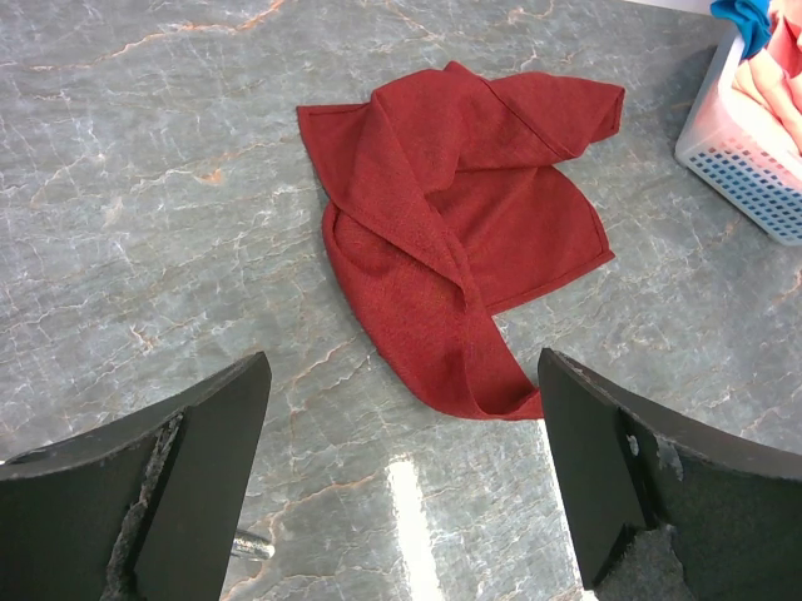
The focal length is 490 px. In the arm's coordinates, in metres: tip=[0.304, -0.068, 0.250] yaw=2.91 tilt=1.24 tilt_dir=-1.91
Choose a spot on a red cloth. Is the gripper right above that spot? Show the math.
Red cloth: at (455, 224)
Spot straight below the gripper: (309, 432)
Gap right in the picture ≈ 0.119 m
Gap up in the picture ≈ 0.187 m
Picture right, in the arm's axes = (cos(yaw), sin(yaw)) = (cos(2.91), sin(2.91)) = (-0.973, 0.230)
Picture up, in the arm's axes = (-sin(yaw), cos(yaw)) = (-0.230, -0.973)
Move = gap right · picture right + gap up · picture up = 0.119 · (-0.973, 0.230) + 0.187 · (-0.230, -0.973) = (-0.159, -0.155) m
New position = tip + move = (0.304, -0.068) + (-0.159, -0.155) = (0.145, -0.223) m
Length of the move = √((-0.159)² + (-0.155)²) = 0.222 m
Lined up (within 0.02 m)? 0.222 ≥ 0.02, so no
